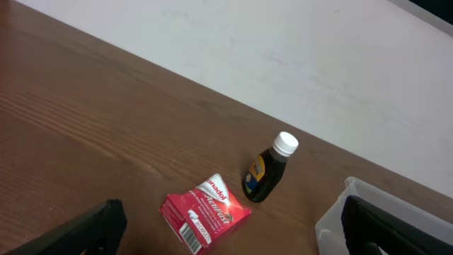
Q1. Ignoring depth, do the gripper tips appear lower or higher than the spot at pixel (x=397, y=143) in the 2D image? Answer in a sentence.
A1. In the 2D image, the gripper tips appear lower than the spot at pixel (x=397, y=143).

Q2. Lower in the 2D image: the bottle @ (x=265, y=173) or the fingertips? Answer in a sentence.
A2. The fingertips are lower in the 2D image.

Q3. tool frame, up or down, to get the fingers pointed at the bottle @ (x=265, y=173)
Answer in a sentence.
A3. Go down.

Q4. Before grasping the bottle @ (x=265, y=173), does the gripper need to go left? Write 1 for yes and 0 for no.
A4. 0

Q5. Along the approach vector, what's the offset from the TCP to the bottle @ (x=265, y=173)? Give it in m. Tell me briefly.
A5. 0.191m in the pointing direction.

